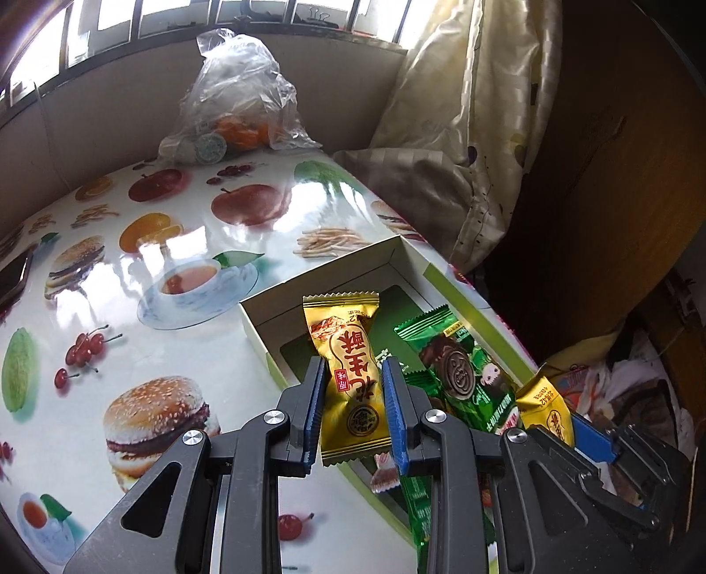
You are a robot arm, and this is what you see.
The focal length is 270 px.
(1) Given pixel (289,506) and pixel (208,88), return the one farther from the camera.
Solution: pixel (208,88)
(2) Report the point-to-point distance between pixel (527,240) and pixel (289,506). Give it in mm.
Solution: 896
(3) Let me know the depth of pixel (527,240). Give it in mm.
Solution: 718
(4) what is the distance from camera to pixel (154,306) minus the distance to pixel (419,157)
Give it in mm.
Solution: -318
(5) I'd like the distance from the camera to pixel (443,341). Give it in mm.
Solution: 168
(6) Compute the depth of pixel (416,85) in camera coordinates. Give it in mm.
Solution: 467
